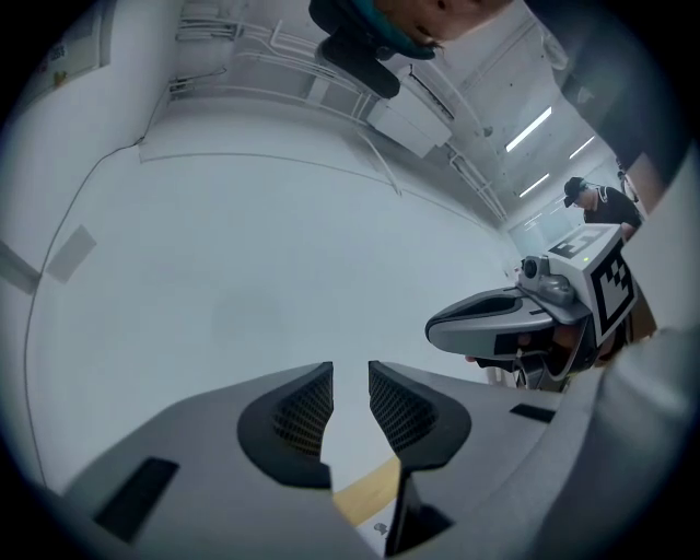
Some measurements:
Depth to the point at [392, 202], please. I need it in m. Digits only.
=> 1.067
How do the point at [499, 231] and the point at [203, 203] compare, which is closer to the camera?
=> point at [203, 203]
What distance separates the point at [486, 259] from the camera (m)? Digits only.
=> 1.735
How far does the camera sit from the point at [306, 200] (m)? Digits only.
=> 0.699
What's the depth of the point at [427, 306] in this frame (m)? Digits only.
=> 0.777
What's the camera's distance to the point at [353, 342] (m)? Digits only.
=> 0.521
